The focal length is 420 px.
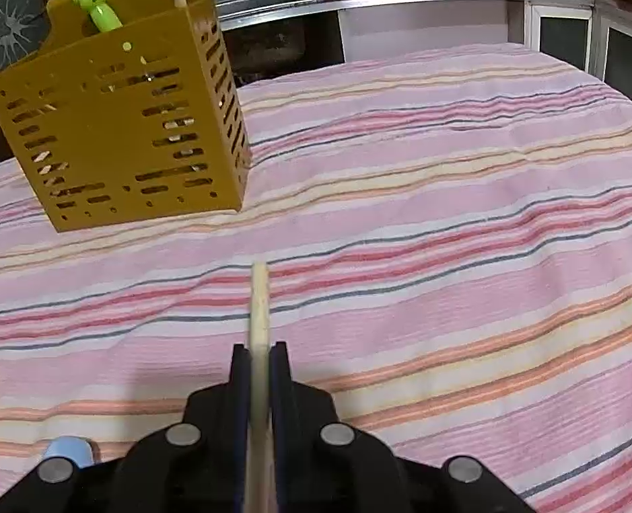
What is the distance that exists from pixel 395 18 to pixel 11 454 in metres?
1.138

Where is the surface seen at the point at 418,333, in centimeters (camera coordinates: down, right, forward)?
(3.2, 4.4, 17.0)

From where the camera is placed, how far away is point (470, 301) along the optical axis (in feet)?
0.581

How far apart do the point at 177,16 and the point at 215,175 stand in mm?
100

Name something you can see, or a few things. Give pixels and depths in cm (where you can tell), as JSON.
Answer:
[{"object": "green frog-topped utensil", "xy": [99, 11], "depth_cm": 21.6}, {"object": "single wooden chopstick", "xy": [258, 411]}, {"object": "pink striped tablecloth", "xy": [491, 221], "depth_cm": 21.2}]

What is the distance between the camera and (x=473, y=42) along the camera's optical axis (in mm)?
1050

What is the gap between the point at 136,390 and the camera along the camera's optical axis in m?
0.162

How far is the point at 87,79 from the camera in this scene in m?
0.196

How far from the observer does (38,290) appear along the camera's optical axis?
0.715 ft

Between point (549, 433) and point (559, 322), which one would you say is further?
point (559, 322)

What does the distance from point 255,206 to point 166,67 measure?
10.0 centimetres

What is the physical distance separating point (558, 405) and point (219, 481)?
13.2cm

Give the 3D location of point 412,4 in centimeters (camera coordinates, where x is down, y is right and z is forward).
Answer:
(-65.4, 27.5, 92.6)

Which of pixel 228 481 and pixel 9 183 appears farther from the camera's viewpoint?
pixel 9 183

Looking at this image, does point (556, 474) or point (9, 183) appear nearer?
point (556, 474)

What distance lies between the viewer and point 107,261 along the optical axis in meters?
0.229

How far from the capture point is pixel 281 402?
0.088 m

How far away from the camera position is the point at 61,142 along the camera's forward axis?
0.222 metres
